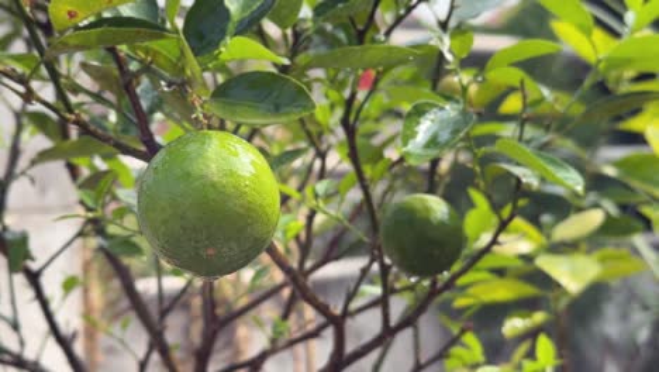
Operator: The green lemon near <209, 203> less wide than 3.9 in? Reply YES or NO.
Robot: YES.
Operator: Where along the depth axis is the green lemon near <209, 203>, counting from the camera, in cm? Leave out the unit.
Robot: 38.7
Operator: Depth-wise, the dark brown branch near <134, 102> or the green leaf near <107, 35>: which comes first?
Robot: green leaf
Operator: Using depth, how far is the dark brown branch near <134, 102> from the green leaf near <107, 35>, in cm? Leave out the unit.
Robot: 6.0
